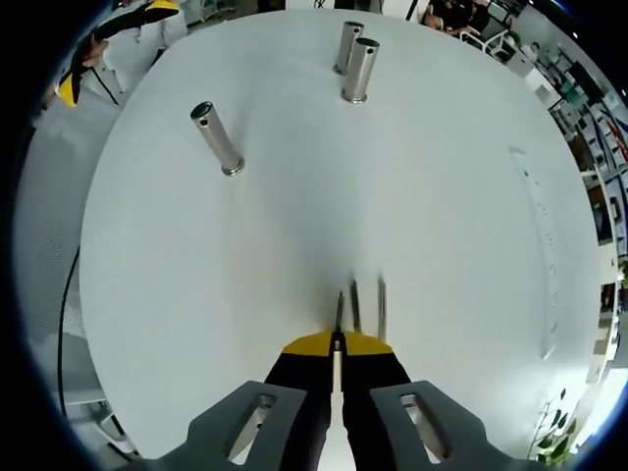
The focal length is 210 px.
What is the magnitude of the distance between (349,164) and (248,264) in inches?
4.06

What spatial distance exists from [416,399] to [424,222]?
0.126m

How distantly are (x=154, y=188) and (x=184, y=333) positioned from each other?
12.6 centimetres

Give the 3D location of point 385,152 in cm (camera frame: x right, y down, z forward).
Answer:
(4.8, -7.2, 15.7)

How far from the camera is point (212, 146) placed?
0.360ft

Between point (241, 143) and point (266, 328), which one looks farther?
point (241, 143)

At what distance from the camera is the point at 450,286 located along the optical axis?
0.138 meters

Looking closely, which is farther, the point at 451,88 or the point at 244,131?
the point at 451,88

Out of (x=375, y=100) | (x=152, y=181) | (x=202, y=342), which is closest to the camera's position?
(x=202, y=342)

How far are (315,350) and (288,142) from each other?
0.146m

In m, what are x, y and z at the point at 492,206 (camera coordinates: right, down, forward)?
(0.164, -0.033, 0.158)

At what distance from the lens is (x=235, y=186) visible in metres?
0.141

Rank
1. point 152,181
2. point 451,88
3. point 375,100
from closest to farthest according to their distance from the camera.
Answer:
point 152,181 → point 375,100 → point 451,88

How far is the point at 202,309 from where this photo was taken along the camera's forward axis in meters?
0.121

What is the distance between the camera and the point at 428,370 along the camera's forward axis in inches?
4.86

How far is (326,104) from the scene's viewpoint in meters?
0.164

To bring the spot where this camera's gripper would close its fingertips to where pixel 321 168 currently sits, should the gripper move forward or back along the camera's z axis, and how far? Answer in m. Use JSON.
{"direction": "forward", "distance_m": 0.023}

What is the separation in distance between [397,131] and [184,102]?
0.236m

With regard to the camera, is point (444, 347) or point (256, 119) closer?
point (444, 347)

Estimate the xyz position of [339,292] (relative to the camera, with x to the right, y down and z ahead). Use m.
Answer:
(0.008, 0.034, 0.131)

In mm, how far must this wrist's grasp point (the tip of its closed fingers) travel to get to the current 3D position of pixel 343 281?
37

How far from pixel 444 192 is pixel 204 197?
193 millimetres

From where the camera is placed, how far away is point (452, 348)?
0.420 ft

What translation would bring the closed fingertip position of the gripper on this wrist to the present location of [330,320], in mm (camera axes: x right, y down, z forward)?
(-2, -10, 2)

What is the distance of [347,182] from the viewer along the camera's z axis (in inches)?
5.83

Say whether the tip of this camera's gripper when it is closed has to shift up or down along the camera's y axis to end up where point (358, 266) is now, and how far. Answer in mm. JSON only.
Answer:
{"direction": "up", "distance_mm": 44}

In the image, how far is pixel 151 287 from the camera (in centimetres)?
11.9
